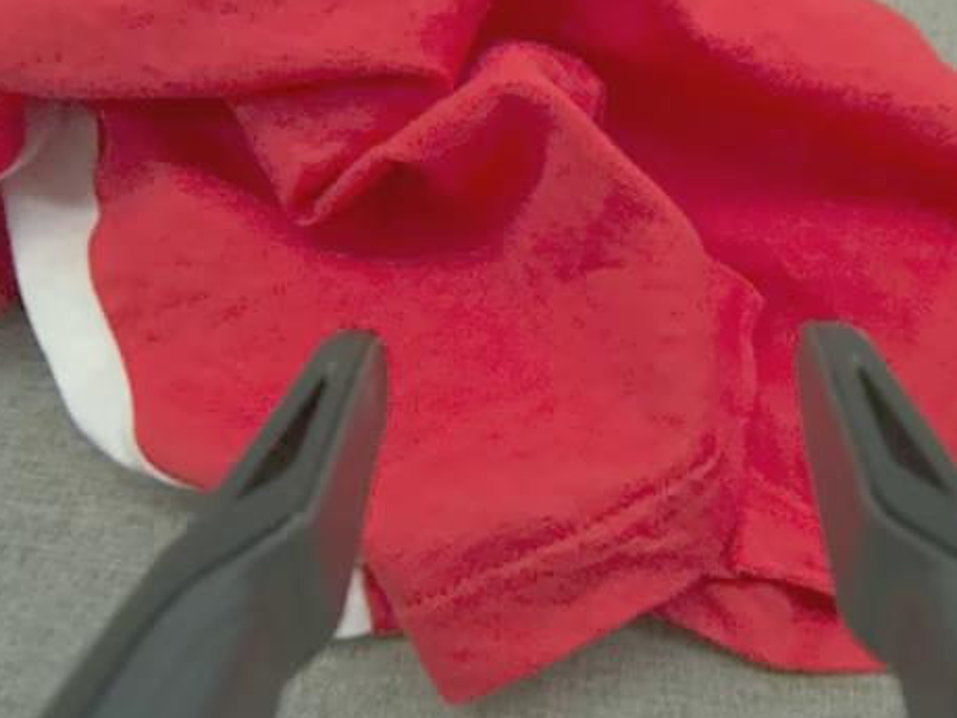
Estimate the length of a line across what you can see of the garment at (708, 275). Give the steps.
True size ≈ 14.5 cm
Endpoints: (441, 692), (882, 6)
Size in the image = √((882 - 441)² + (692 - 6)²) = 816 px
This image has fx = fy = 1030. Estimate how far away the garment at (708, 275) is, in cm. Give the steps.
Depth = focal length · true size / size in the image = 1030 · 14.5 / 816 = 18.3 cm
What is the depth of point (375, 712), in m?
0.17
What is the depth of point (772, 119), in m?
0.19
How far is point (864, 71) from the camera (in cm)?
18.3
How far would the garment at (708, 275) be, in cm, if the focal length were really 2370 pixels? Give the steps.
Depth = focal length · true size / size in the image = 2370 · 14.5 / 816 = 42.1 cm
